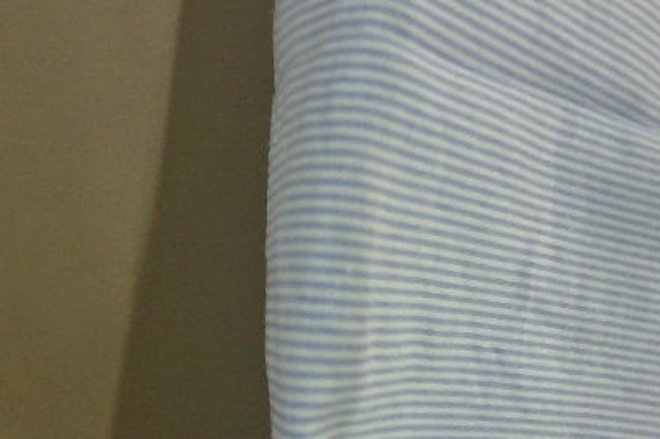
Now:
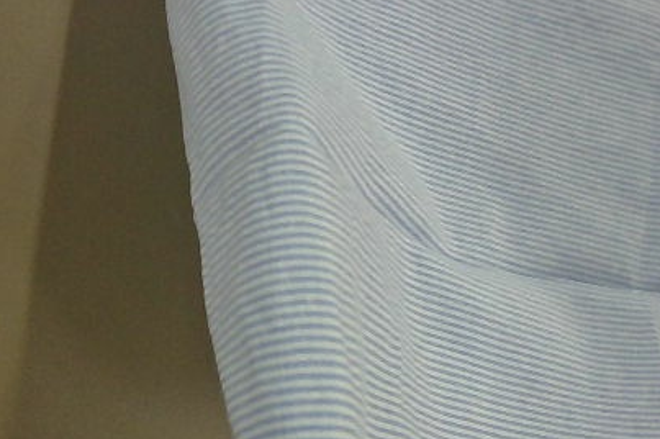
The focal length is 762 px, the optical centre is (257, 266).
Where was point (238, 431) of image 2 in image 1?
moved
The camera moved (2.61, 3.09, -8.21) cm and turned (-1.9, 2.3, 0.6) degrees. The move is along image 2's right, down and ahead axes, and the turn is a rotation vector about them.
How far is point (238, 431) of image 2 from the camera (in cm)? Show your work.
Same point in image 1: it moved, so can't triangulate
Depth ≈ 16.5 cm
